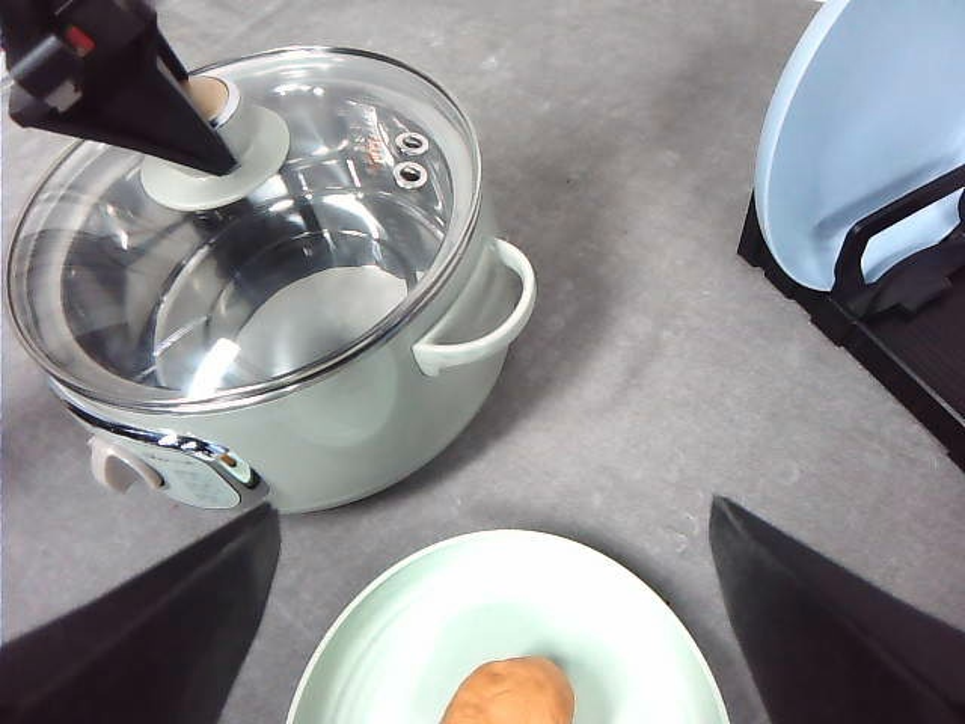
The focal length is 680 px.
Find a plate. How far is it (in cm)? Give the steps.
Location: (477, 599)
Endpoints: (332, 627), (683, 627)
Size in pixels = 683 - 332 = 351 px
Real size ≈ 16.7 cm
Depth = focal length · real size / size in pixels = 680 · 16.7 / 351 = 32.4 cm
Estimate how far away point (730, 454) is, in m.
0.386
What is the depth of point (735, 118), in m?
0.533
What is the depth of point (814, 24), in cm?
30.5
